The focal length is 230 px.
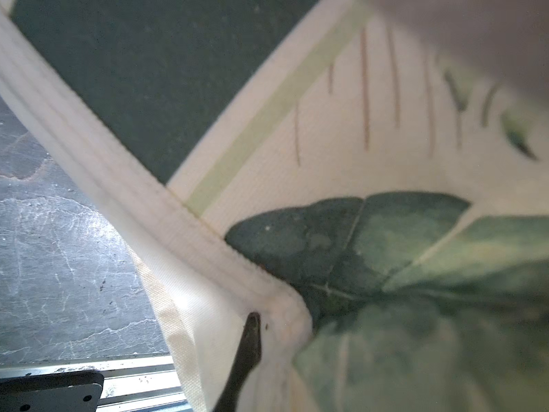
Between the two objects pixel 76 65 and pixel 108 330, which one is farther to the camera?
pixel 108 330

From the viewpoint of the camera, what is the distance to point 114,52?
66mm

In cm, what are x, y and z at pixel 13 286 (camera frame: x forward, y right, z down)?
(15.3, -18.3, 5.3)

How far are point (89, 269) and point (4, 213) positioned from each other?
0.202 feet

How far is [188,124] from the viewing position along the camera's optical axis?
0.064m

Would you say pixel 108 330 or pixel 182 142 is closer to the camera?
pixel 182 142

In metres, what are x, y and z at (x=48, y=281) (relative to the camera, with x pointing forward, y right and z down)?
(0.162, -0.167, 0.052)

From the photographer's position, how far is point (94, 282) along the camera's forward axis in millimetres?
178

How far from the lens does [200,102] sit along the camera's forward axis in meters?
0.065

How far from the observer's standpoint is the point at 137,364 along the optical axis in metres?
0.219

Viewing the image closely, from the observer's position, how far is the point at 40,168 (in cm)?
14.2

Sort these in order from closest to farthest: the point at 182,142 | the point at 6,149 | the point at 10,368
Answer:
the point at 182,142 < the point at 6,149 < the point at 10,368

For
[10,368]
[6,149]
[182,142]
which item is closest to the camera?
[182,142]

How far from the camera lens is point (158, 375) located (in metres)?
0.235

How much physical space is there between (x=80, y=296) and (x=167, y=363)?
0.369ft

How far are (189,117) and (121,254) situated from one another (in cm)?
16.6

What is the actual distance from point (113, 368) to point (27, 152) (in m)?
0.186

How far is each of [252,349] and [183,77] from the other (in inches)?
3.13

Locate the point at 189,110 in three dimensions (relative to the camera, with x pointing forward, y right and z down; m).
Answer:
(0.065, -0.025, -0.026)

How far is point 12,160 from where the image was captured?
13.4 centimetres

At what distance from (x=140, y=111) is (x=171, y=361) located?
0.256m

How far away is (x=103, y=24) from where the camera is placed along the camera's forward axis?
65mm

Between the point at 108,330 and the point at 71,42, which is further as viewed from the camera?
the point at 108,330
